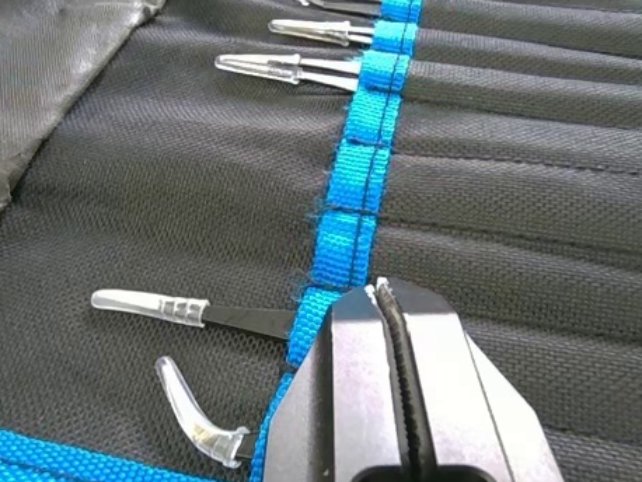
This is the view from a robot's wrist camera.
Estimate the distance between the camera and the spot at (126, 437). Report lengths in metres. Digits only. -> 0.106
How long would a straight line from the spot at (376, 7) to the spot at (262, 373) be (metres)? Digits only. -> 0.133
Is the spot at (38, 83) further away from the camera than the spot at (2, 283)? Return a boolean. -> true
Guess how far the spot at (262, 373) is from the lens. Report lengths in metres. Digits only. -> 0.112
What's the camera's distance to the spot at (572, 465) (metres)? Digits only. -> 0.098
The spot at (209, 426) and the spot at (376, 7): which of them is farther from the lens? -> spot at (376, 7)
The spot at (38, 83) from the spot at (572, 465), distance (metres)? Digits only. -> 0.167
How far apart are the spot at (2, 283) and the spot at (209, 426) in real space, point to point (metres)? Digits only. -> 0.062
